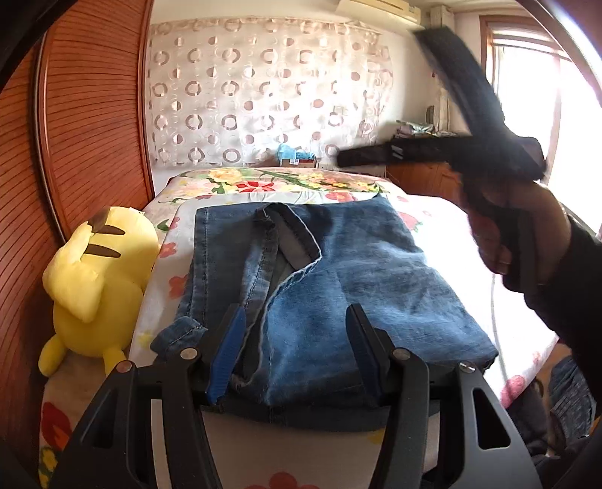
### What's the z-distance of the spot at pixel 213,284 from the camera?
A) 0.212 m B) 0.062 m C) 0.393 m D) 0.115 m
A)

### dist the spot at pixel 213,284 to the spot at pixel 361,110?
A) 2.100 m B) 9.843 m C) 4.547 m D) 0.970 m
A)

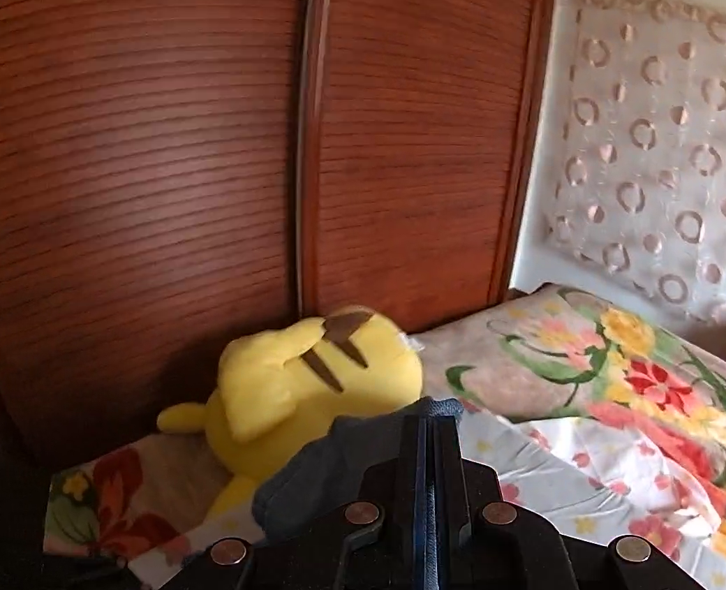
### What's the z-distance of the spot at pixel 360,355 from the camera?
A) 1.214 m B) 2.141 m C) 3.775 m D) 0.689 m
D)

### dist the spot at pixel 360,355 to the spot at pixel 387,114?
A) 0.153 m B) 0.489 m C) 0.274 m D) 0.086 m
B)

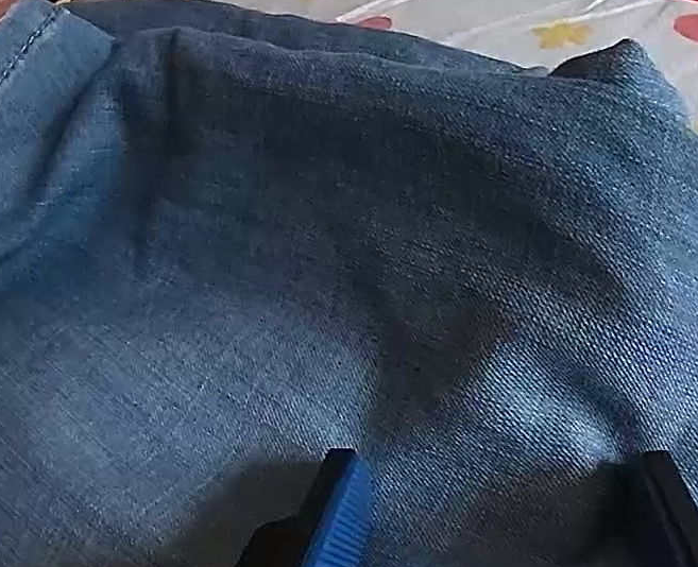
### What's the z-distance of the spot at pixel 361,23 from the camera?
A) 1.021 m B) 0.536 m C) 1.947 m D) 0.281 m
D)

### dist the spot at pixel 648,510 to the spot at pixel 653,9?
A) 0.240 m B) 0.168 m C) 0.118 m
A)

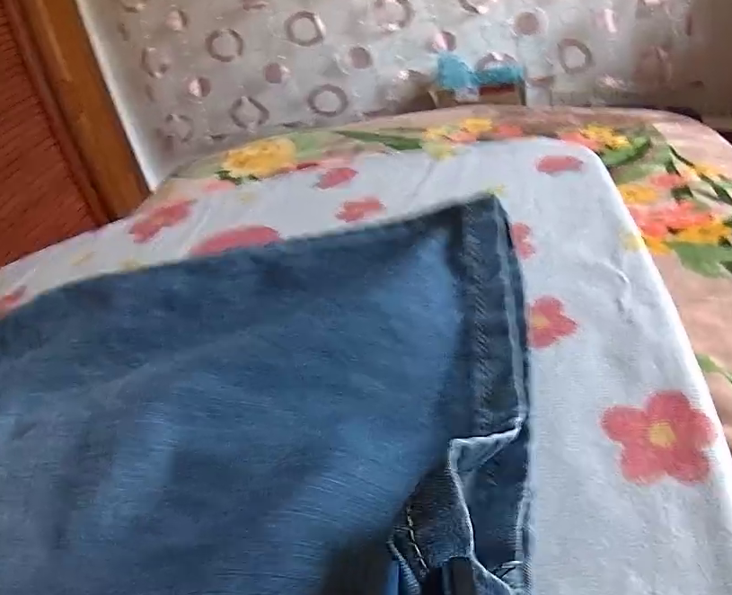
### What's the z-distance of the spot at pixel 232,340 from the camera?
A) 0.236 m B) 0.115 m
A)

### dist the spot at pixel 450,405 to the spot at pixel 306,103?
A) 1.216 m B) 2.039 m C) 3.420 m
B)

